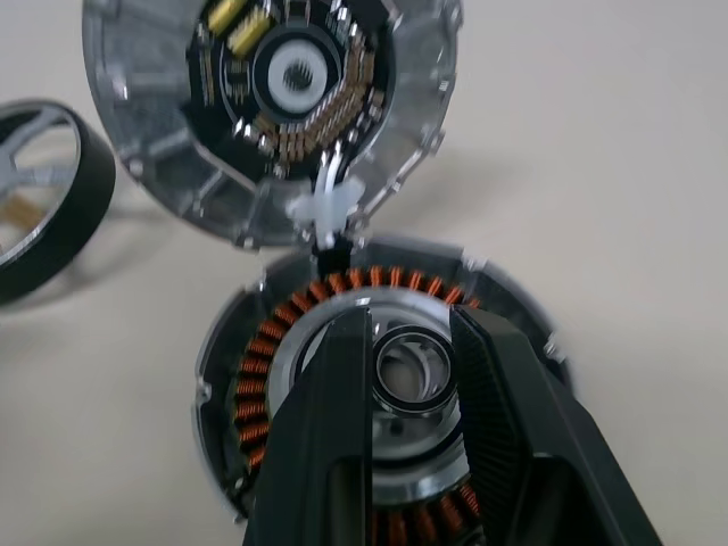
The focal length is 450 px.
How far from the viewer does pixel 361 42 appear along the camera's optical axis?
0.384 feet

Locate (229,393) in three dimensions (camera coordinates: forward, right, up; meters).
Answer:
(0.115, -0.033, -0.031)

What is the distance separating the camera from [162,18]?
9.3cm

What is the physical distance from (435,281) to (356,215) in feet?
0.102

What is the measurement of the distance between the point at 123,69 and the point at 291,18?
0.041 meters

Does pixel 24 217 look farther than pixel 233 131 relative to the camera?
Yes

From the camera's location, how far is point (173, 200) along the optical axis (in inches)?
4.40

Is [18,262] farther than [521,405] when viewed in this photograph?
Yes

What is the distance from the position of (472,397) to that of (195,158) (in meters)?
0.085

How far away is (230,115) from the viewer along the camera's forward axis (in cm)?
11.2

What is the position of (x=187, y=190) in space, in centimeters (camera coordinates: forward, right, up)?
(11.2, -4.3, 2.1)

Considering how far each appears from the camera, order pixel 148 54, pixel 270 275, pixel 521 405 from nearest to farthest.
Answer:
pixel 521 405
pixel 148 54
pixel 270 275

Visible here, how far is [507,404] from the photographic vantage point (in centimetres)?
6.3

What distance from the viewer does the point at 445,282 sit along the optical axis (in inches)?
5.52

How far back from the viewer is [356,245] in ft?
0.458

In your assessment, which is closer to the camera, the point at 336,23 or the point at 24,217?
the point at 336,23

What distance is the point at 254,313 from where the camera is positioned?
129mm

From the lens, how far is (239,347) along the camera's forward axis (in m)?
0.123

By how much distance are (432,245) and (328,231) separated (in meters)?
0.032

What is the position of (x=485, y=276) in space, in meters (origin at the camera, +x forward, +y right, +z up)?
(0.133, 0.038, -0.001)

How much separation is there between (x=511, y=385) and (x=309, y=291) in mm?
79

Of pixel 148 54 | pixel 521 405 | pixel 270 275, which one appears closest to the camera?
pixel 521 405

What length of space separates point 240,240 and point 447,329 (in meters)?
0.062
